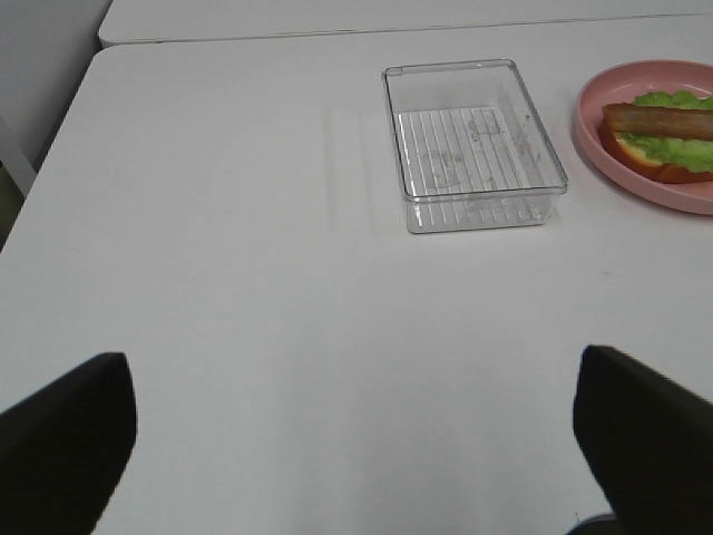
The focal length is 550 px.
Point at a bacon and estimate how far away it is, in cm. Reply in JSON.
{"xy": [625, 117], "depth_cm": 51.5}
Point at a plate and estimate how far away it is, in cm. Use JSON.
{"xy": [627, 80], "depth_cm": 58.7}
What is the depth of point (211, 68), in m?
0.65
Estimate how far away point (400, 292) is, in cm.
43.6
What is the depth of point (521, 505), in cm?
33.2
